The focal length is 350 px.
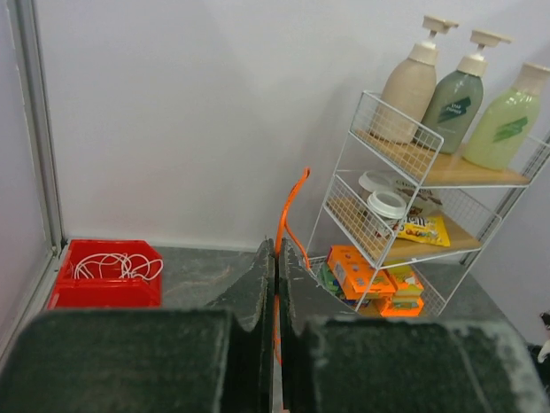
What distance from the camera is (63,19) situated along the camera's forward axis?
594 mm

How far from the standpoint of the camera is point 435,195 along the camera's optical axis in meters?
0.76

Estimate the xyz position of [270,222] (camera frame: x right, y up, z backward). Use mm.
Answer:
(-11, -41, -912)

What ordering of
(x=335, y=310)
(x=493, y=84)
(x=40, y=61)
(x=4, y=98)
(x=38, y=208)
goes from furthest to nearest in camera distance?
1. (x=493, y=84)
2. (x=38, y=208)
3. (x=40, y=61)
4. (x=4, y=98)
5. (x=335, y=310)

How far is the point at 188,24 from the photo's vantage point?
0.63 m

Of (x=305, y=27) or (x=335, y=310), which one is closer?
(x=335, y=310)

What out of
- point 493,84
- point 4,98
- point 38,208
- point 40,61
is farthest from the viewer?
point 493,84

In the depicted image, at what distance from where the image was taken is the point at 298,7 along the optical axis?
64.1 cm

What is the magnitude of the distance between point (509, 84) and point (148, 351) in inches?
39.44

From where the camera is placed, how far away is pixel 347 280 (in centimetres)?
74.1

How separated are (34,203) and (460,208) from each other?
107.4 cm

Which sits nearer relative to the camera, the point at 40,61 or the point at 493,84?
the point at 40,61

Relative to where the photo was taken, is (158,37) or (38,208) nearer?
(158,37)

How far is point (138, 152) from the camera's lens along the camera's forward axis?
749 millimetres

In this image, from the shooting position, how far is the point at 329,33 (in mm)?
675

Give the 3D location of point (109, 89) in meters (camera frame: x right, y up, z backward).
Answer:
(-0.319, 0.224, -0.669)

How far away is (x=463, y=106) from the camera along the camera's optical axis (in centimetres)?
58.7

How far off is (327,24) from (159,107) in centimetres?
36.9

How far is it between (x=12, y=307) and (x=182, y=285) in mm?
312

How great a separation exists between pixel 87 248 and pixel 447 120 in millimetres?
735

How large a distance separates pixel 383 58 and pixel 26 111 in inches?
27.58

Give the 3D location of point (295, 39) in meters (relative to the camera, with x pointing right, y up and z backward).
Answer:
(0.040, 0.326, -0.672)

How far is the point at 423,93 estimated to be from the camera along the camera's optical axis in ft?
1.89
